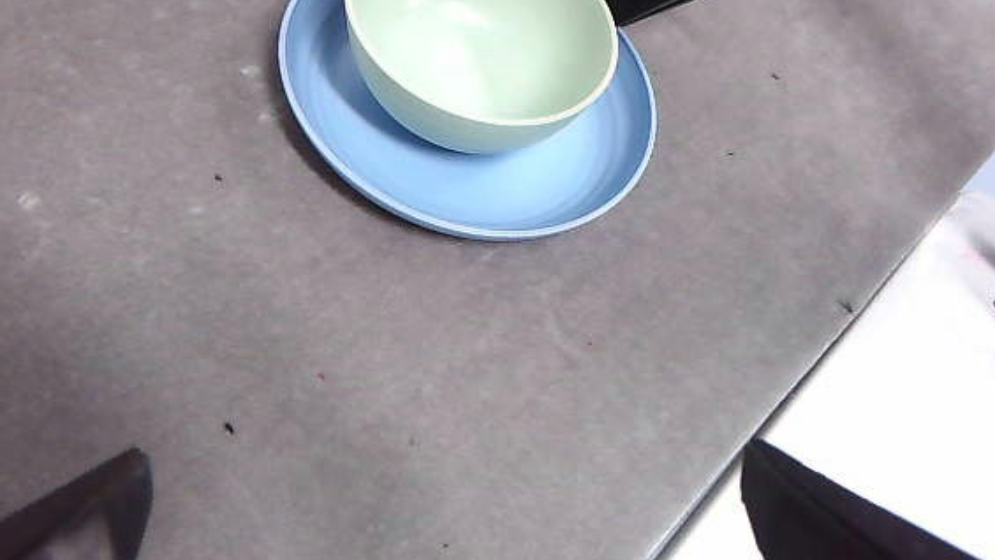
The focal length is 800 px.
From the camera's view, the hand is located, with respect to the blue plate at pixel (545, 187), on the left.
Side of the gripper the pale mint-green ridged ceramic bowl at pixel (481, 36) is on (as seen in the image): right
Considering only the image's vertical axis, the way the pale mint-green ridged ceramic bowl at pixel (481, 36) lies from the blue plate at pixel (545, 187) is up.
